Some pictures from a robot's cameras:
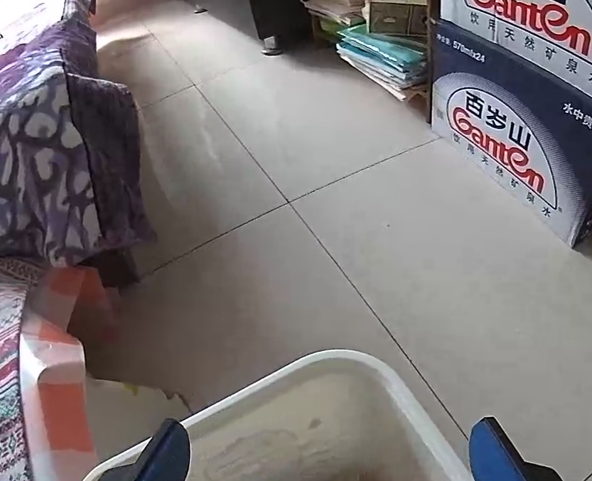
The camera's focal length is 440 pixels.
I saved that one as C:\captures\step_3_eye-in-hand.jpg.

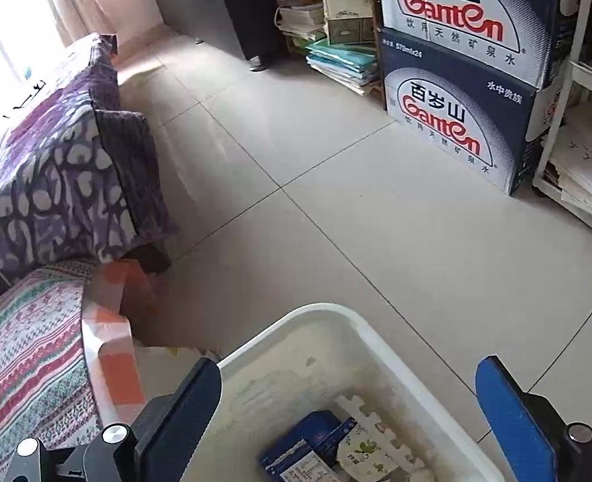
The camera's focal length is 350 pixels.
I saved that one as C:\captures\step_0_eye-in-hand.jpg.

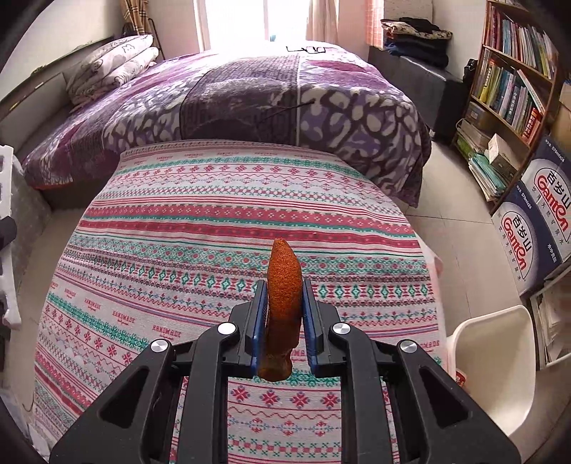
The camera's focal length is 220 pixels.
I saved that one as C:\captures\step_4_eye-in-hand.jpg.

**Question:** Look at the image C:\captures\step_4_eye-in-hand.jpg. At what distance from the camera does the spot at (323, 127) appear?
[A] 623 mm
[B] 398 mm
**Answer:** B

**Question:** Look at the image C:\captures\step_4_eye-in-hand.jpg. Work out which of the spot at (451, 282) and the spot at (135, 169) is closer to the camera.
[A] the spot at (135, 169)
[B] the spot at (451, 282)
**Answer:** A

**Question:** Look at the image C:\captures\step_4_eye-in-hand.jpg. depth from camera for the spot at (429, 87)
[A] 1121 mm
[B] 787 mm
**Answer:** B

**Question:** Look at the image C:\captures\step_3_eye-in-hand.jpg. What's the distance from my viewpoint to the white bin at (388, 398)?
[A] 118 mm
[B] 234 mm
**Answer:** B

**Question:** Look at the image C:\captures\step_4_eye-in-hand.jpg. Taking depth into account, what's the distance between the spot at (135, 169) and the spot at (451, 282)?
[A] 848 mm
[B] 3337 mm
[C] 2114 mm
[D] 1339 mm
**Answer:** A

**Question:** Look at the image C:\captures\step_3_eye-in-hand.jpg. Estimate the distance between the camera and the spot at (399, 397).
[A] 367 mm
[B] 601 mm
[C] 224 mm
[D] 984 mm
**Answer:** C

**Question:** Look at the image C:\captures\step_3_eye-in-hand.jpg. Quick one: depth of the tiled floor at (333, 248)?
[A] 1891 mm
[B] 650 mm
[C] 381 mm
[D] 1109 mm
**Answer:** B

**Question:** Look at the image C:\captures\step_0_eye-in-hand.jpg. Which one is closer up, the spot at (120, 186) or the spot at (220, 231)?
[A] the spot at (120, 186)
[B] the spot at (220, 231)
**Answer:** A

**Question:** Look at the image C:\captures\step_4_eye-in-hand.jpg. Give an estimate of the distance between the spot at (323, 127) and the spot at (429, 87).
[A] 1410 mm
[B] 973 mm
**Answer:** B

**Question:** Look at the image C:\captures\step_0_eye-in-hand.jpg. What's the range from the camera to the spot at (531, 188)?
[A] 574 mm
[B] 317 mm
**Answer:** A

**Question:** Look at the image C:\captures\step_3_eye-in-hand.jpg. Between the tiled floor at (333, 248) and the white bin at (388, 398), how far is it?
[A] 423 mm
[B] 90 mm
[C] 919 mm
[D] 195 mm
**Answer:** A

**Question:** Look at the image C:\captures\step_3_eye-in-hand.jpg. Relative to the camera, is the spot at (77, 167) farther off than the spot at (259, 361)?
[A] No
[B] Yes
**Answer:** A

